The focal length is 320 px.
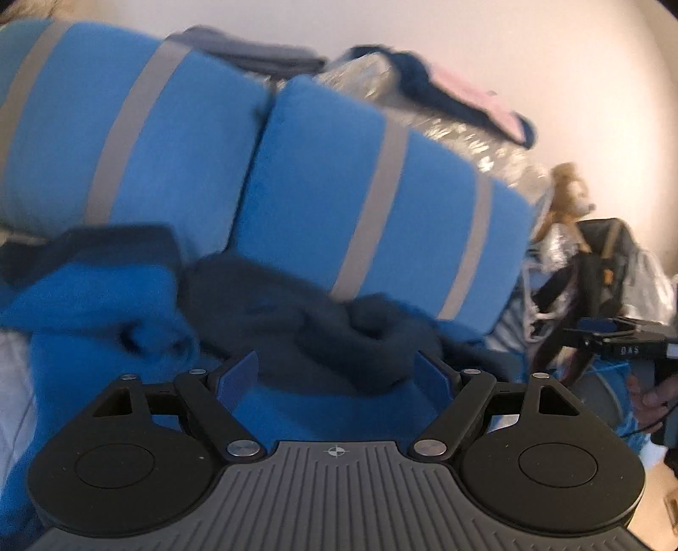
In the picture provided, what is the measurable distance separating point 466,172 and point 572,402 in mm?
542

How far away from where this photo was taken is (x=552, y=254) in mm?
629

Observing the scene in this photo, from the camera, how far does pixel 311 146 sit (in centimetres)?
41.9

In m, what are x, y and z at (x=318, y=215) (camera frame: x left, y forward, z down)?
(0.027, 0.445, -0.097)

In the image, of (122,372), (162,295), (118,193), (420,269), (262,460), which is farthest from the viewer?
(420,269)

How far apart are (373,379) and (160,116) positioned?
42.6 centimetres

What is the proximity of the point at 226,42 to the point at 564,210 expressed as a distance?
106.1 centimetres

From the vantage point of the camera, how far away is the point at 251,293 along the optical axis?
365mm

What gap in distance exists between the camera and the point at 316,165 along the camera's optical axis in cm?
42.7

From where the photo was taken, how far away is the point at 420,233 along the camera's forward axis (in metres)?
0.503

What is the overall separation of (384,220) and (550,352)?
0.473 m

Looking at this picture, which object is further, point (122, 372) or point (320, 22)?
point (320, 22)

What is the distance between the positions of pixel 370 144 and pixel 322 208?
128mm

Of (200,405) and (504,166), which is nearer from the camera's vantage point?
(200,405)

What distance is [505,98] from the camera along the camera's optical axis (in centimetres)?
74.8

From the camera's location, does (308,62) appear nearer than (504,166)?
Yes

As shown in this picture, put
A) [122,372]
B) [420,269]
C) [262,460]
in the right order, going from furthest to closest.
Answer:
[420,269] > [122,372] > [262,460]

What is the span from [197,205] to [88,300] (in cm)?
19.9

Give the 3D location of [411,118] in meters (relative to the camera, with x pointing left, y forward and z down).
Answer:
(-0.147, 0.554, -0.328)

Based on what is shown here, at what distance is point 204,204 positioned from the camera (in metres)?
0.380

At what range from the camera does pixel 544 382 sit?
0.268 ft

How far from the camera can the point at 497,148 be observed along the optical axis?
2.066 feet

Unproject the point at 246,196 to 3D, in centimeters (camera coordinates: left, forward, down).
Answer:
(12.8, 41.9, -12.3)
